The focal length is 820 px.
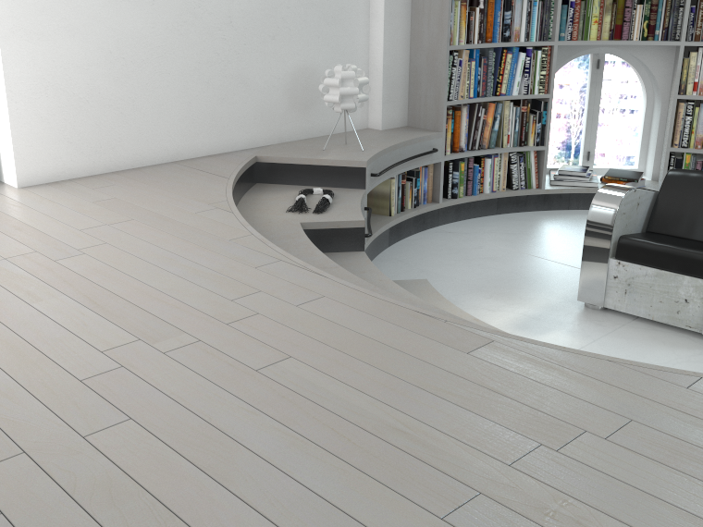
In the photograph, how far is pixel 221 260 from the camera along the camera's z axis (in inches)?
125

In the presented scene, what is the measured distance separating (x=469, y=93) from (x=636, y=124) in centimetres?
1946

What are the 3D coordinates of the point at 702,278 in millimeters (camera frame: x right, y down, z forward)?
(1737, 75, 4133)

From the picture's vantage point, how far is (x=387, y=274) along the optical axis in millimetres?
5061

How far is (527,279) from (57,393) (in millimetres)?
3397

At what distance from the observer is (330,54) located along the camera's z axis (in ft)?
18.1

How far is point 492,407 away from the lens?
212 centimetres

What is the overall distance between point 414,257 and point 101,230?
2376mm

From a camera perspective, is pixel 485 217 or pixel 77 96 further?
pixel 485 217

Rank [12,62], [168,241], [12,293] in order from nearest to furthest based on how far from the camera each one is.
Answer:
1. [12,293]
2. [168,241]
3. [12,62]

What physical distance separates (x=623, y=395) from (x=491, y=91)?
13.6 feet

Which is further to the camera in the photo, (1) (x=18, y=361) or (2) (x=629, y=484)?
(1) (x=18, y=361)

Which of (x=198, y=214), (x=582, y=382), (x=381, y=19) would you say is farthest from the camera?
(x=381, y=19)

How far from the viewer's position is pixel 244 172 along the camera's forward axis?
15.7 feet

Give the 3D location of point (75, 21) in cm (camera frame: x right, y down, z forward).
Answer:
(-144, -126, 422)

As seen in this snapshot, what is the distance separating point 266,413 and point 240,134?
131 inches

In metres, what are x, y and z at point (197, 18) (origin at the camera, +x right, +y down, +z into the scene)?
(-0.90, -1.42, 4.73)

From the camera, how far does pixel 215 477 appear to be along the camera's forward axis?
1806mm

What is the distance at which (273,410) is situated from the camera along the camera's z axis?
2.09 meters

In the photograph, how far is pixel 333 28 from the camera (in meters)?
5.48

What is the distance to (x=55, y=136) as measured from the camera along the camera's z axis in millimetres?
4301

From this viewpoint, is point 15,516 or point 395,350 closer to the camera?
point 15,516

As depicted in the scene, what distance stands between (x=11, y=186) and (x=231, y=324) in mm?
2259
